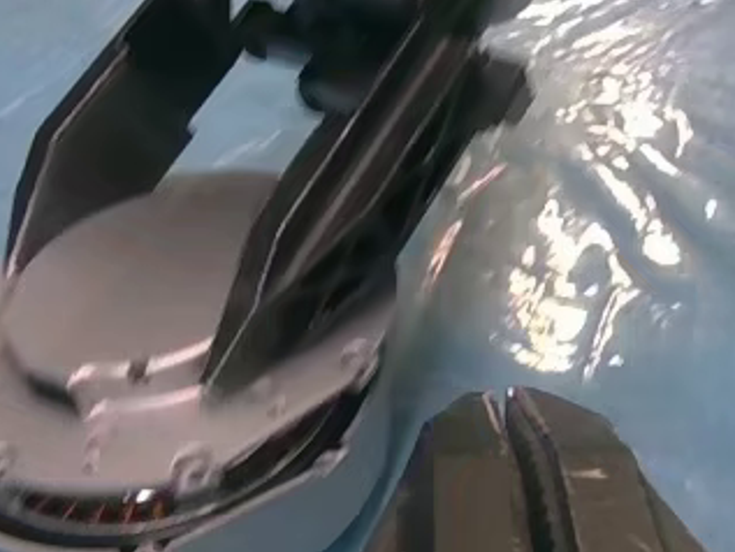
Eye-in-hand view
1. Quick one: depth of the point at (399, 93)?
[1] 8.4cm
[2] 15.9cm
[2] 15.9cm
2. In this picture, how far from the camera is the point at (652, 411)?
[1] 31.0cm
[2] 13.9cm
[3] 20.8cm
[3] 20.8cm
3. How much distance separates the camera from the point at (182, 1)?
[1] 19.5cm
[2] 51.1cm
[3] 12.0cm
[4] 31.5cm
[1] 19.5cm
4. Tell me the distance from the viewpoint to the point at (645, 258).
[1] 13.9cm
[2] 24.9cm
[2] 24.9cm
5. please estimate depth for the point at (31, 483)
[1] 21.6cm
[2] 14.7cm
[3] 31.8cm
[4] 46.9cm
[2] 14.7cm
